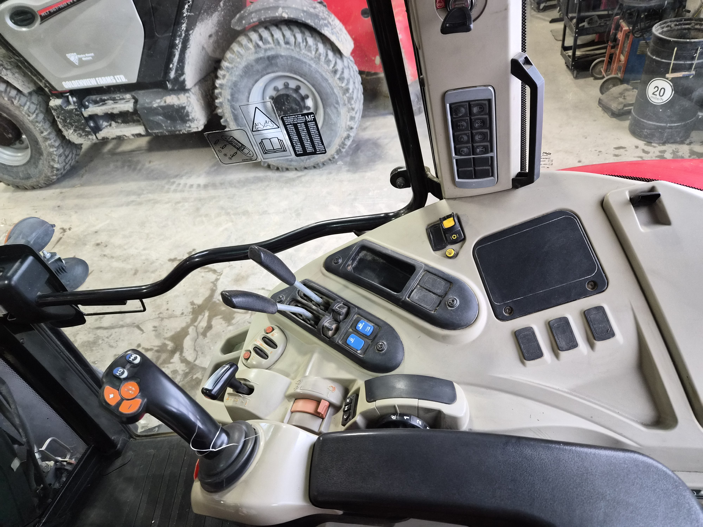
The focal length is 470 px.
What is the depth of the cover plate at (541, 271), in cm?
65.0
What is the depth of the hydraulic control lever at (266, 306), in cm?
67.0
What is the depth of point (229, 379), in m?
0.585
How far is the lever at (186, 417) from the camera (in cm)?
48.5
